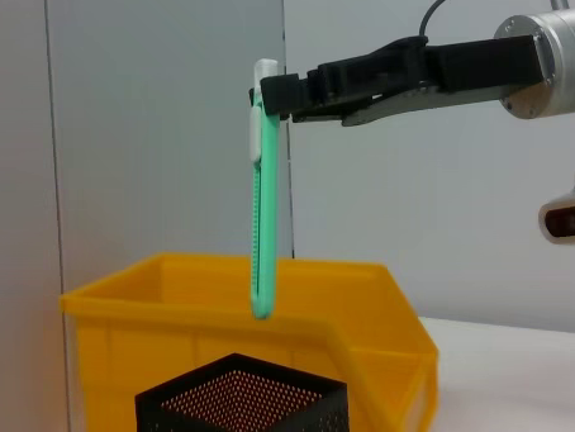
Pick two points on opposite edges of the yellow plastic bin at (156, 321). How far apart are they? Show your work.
Actual size ≈ 23.8 cm
Opposite edges: (77, 343), (432, 343)
Size in the image = 432 - 77 = 355 px
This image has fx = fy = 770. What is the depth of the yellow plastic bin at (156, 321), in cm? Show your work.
Depth = focal length * actual size / size in the image = 770 * 23.8 / 355 = 51.6 cm
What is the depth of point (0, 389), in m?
0.51
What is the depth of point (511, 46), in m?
0.41
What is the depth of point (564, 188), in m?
0.76
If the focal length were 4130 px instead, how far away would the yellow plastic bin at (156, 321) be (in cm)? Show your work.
Depth = focal length * actual size / size in the image = 4130 * 23.8 / 355 = 276.9 cm
